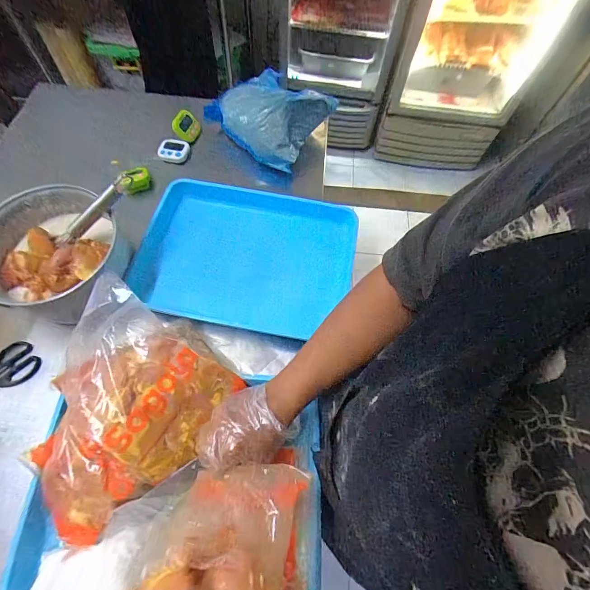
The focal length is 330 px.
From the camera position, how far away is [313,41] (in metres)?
1.71

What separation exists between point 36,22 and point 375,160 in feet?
5.57

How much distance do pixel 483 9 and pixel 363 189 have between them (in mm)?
827

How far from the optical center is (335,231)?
723 mm

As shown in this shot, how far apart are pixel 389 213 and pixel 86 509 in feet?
5.55

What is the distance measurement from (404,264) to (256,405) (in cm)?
25.2

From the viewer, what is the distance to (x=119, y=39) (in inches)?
58.22

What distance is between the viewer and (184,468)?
0.48 m

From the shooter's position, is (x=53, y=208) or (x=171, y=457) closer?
(x=171, y=457)

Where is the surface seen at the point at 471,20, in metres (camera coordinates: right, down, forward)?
(0.702, -1.090, 1.320)

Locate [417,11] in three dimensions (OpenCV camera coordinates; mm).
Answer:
(518, -1202, 1410)

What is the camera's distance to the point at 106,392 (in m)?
0.45

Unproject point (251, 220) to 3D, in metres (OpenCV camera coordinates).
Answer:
(-0.096, -0.166, 0.741)

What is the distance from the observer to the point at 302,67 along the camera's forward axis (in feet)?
5.34

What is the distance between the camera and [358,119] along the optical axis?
5.716 feet

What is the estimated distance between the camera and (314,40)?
1673 millimetres

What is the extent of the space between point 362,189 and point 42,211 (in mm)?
1520

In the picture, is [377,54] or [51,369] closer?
[51,369]

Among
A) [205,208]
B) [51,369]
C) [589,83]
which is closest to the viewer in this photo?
[51,369]

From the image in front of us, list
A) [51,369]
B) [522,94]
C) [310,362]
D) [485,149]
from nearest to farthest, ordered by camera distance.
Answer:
1. [310,362]
2. [51,369]
3. [522,94]
4. [485,149]

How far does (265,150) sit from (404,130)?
4.282 ft

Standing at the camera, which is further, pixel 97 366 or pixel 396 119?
pixel 396 119

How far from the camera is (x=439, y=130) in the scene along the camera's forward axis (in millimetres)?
1736
